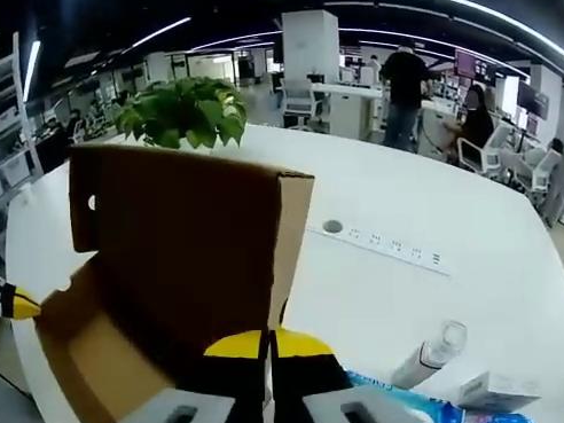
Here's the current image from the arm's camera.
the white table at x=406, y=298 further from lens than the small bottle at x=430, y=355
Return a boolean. True
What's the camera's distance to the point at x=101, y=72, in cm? 425.9 cm.
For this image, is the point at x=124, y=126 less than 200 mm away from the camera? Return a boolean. False
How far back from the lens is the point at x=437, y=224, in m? 0.459 m.
